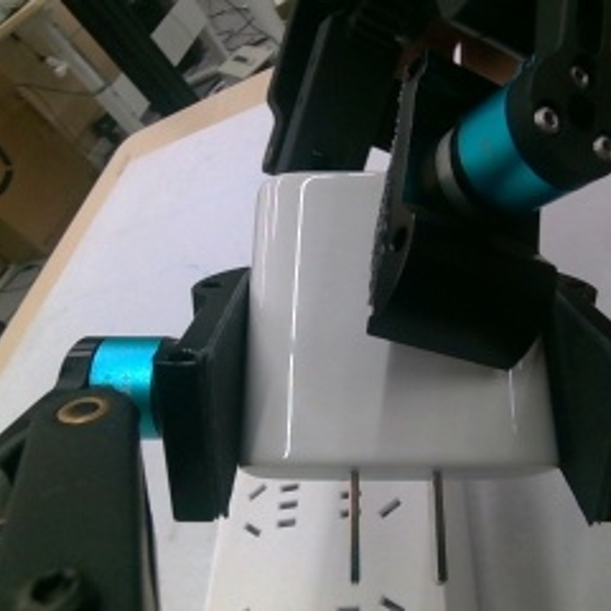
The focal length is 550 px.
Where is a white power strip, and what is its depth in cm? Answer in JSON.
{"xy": [283, 543], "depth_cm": 18.9}
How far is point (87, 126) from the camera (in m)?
2.629
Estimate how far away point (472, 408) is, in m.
0.087
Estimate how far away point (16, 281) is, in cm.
231.0
